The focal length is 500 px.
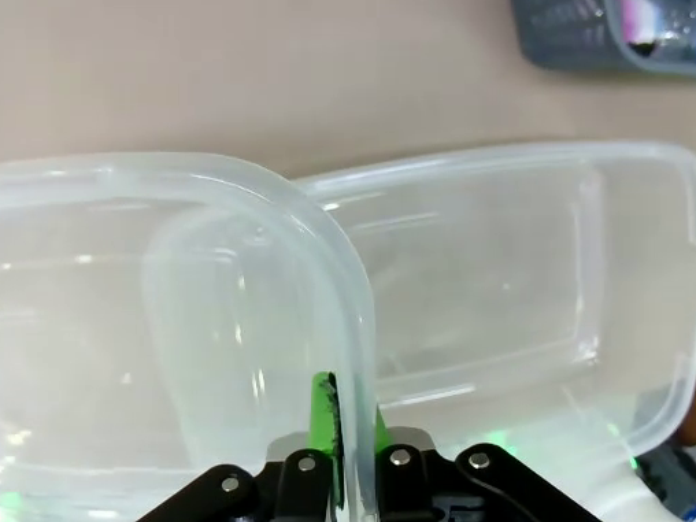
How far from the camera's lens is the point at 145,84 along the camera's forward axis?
285 mm

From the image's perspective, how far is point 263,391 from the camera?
1.081 feet

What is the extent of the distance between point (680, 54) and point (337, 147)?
0.27 metres

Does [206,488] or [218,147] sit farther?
[218,147]

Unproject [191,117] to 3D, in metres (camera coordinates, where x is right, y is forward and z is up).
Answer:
(-0.098, 0.294, 0.091)

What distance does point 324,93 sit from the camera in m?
0.30

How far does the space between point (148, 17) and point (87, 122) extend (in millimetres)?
79

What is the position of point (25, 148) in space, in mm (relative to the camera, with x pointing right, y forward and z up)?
(-219, 284, 80)

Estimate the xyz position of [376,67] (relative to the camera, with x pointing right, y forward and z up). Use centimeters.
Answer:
(1.8, 29.8, 12.2)

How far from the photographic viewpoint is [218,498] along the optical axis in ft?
0.30

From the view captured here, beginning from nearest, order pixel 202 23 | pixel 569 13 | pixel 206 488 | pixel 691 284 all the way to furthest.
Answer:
1. pixel 206 488
2. pixel 569 13
3. pixel 202 23
4. pixel 691 284

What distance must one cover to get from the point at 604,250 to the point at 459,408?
167 mm

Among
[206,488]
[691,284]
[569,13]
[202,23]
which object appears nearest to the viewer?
[206,488]

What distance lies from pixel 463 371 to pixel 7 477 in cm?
39.3

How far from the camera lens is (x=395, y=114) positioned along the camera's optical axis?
307mm

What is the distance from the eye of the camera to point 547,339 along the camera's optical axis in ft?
1.19

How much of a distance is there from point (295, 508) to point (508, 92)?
29.8 cm

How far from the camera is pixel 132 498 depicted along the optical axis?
34.2cm

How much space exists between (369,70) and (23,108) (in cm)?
23.3

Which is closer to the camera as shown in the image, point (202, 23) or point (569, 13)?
point (569, 13)

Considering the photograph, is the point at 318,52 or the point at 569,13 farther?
the point at 318,52

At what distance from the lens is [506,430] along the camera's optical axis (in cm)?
37.9

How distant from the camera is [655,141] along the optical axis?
0.33m
